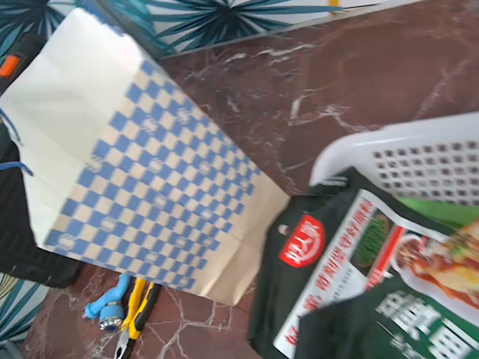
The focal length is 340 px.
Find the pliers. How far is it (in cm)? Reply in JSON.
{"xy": [146, 291], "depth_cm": 55.9}
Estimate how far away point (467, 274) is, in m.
0.247
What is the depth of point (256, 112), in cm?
58.5
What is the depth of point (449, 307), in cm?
23.8
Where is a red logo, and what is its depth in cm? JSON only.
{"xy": [303, 247], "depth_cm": 29.8}
